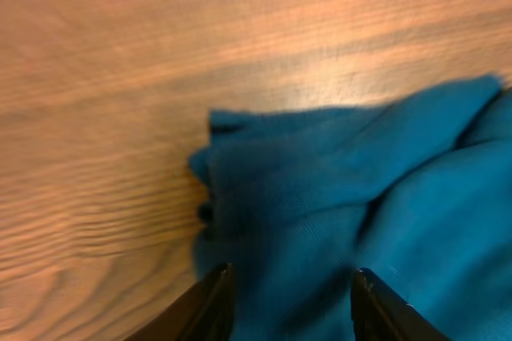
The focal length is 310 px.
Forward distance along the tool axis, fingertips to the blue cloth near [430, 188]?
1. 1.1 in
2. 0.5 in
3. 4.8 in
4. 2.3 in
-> 4
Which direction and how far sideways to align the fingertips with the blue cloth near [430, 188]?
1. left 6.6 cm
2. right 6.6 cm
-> 2
